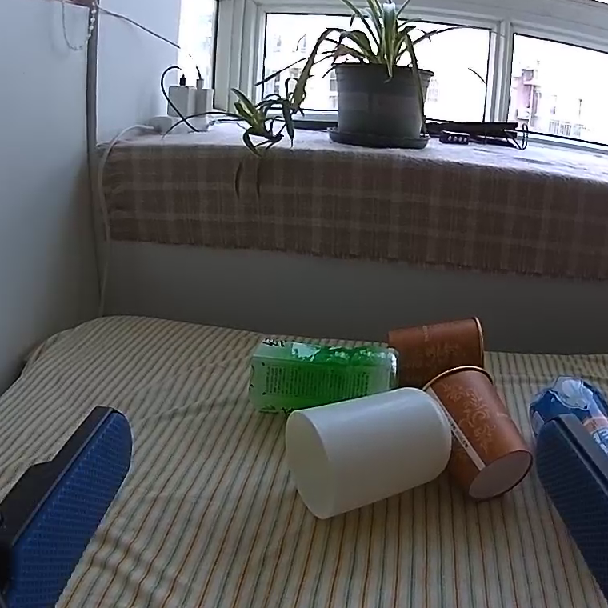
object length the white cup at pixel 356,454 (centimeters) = 11
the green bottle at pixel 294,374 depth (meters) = 0.38
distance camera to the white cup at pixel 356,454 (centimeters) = 28
